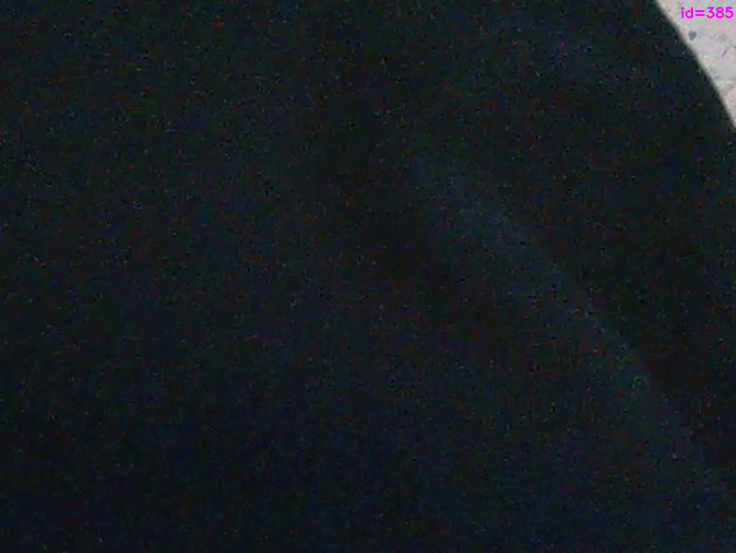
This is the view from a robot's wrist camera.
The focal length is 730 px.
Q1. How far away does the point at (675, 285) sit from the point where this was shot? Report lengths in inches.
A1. 3.9

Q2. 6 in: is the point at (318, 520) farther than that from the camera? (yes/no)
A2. No

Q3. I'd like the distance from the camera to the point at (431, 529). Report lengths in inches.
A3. 2.6

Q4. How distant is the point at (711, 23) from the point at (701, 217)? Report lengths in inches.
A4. 3.6

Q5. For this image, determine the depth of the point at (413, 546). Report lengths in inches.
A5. 2.5

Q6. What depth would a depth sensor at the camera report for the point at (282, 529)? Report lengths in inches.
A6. 2.4

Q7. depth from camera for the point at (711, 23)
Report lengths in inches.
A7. 6.9

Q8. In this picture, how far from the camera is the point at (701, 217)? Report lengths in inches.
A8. 4.1

